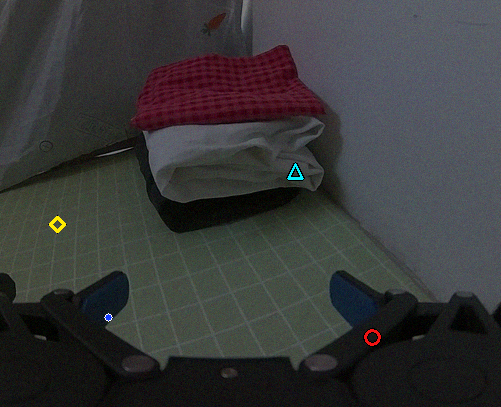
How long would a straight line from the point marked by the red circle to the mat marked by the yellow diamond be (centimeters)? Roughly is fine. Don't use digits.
fifty-four centimetres
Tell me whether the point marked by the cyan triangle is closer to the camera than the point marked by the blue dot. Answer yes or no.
no
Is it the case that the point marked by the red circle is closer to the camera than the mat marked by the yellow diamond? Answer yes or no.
yes
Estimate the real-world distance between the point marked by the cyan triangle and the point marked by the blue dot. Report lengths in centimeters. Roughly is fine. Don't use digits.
thirty-seven centimetres
